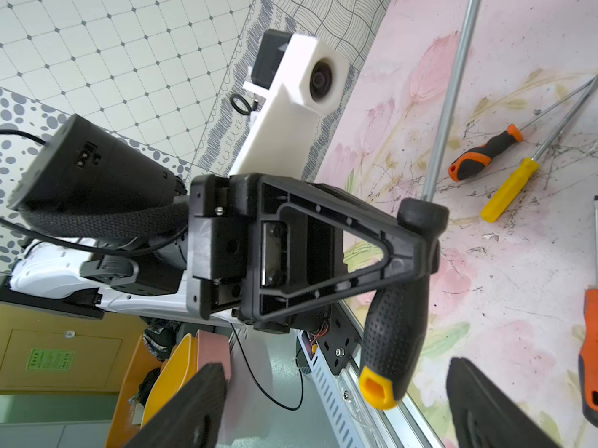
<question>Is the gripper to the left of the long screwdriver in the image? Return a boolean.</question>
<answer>true</answer>
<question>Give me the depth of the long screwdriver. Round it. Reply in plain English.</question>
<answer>Looks like 12 centimetres.</answer>
